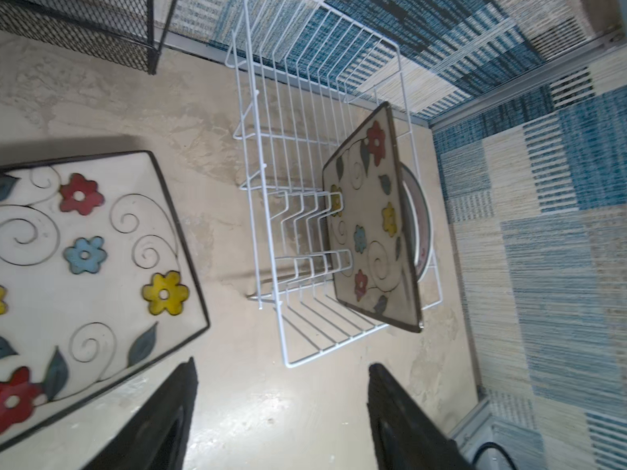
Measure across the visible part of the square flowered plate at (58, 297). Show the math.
True span ≈ 20.8 cm
Edge pixels: (5, 168), (81, 406)
Apparent span = √((81 - 5)² + (406 - 168)²) = 250 px
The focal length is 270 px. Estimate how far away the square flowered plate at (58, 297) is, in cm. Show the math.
Depth = focal length × true span / apparent span = 270 × 20.8 / 250 = 22.5 cm
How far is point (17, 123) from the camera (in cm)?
26.8
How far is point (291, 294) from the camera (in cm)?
42.3
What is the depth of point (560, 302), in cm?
61.1
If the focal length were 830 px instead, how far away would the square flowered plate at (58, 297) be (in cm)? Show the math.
Depth = focal length × true span / apparent span = 830 × 20.8 / 250 = 69.1 cm
